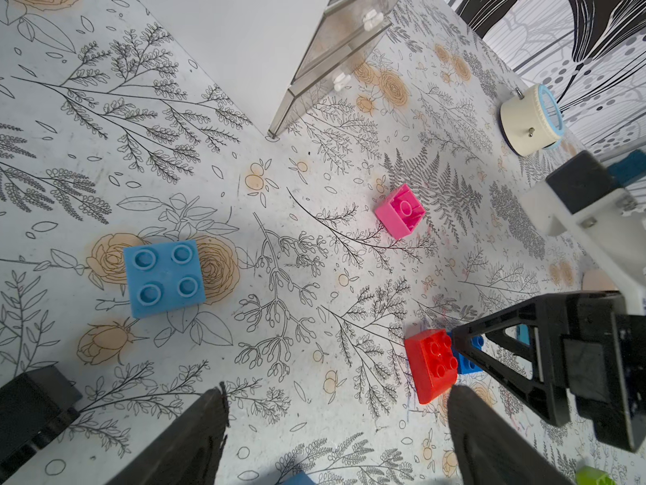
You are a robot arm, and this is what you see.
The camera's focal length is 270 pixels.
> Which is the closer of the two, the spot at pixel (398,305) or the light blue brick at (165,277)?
The light blue brick at (165,277) is closest.
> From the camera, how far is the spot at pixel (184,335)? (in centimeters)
It's roughly 15.4 cm from the lens.
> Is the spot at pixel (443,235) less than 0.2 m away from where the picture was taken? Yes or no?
No
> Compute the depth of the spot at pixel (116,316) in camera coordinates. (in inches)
It's about 5.6 in away.
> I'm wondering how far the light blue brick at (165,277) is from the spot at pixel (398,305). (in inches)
6.8 in or so.
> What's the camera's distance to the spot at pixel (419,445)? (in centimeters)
Close to 20.5 cm.
